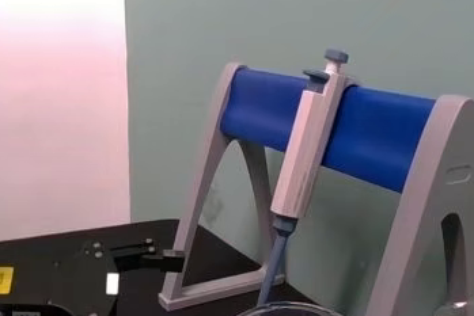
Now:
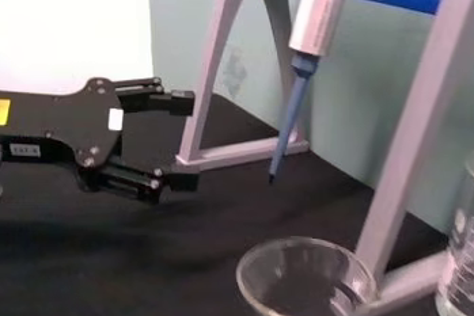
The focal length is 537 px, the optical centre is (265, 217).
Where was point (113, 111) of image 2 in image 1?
[110, 276]
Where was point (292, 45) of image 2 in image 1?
[274, 208]
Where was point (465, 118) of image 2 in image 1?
[430, 265]
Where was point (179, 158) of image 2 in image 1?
[162, 296]
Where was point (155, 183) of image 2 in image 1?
out of view
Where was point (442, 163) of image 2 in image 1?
[411, 304]
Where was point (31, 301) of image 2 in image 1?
out of view
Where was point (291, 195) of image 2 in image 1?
out of view
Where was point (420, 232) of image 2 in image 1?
out of view
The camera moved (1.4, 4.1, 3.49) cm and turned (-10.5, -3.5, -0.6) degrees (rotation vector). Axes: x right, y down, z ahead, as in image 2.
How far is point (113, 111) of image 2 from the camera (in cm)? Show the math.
Same point in image 1: (110, 276)
Lens distortion: small
With the camera's turn undone = (110, 276) rotated by (10.5, 3.5, 0.6) degrees = (145, 176)
Parallax in y = 176 - 111 = 65 px
Pixels from centre = 176 - 217 = -41 px
Depth = (focal length * move down - pixels from centre * move ahead) / parallax = (537 * 4.1 - (-41) * 3.49) / 65 = (2201.7 - (-143.09)) / 65 = 2344.79 / 65 = 36.1 cm
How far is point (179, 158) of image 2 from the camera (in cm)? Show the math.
Same point in image 1: (162, 296)
Lens distortion: small
With the camera's turn undone = (162, 296) rotated by (10.5, 3.5, 0.6) degrees = (196, 196)
Parallax in y = 196 - 158 = 38 px
Pixels from centre = 196 - 217 = -21 px
Depth = (focal length * move down - pixels from centre * move ahead) / parallax = (537 * 4.1 - (-21) * 3.49) / 38 = (2201.7 - (-73.29)) / 38 = 2274.99 / 38 = 59.9 cm
